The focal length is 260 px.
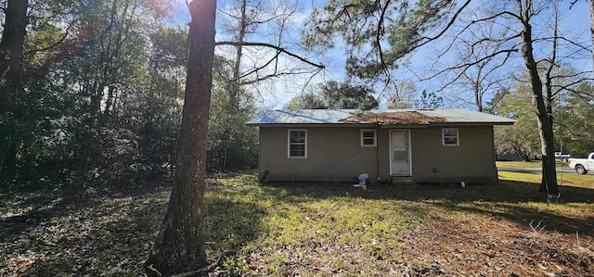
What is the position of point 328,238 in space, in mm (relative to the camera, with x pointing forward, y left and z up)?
(4234, -507, -1635)

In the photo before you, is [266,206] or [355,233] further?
[266,206]

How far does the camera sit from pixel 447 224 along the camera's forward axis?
4.98 metres

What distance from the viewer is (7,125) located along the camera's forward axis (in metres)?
6.52

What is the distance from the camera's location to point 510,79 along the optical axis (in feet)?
41.1

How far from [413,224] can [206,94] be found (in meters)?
4.38

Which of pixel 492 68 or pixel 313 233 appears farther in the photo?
pixel 492 68

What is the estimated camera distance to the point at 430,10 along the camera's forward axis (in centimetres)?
616

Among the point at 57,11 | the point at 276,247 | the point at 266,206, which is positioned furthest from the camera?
the point at 57,11

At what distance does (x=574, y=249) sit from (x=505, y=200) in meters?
3.86

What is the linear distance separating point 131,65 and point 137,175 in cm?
418

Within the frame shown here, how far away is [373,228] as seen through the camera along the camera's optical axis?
4746mm

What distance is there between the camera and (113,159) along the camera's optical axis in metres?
8.62

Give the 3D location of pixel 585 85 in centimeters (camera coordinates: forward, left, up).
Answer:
(1287, -1429, 262)

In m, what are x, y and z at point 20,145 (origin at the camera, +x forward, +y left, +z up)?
(7.29, 7.75, -0.21)

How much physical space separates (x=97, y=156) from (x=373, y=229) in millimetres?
8648

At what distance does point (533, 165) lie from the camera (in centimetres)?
2291

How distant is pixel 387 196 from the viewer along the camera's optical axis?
7738 mm

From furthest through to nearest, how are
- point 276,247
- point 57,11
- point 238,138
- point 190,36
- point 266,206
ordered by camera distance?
point 238,138 > point 57,11 > point 266,206 > point 276,247 > point 190,36

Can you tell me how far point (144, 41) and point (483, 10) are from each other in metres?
12.8

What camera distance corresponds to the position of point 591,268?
3279 millimetres

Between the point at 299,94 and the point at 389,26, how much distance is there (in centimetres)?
266
